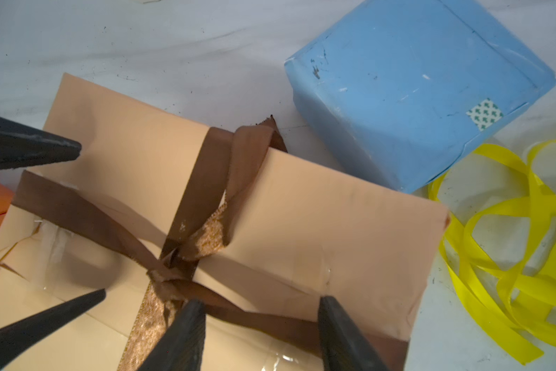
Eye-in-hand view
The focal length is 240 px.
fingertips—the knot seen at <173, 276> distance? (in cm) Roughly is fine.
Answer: 5 cm
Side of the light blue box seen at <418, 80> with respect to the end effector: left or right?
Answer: Right
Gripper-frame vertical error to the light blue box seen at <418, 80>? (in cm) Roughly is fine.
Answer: Up: 7 cm
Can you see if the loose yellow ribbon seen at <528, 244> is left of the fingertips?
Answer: No
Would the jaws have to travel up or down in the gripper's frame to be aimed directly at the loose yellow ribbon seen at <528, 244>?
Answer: Down
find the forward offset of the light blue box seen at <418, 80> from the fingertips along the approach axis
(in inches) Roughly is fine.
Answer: 5 in
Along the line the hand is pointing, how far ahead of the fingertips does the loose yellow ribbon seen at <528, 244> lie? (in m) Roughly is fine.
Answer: 0.08 m
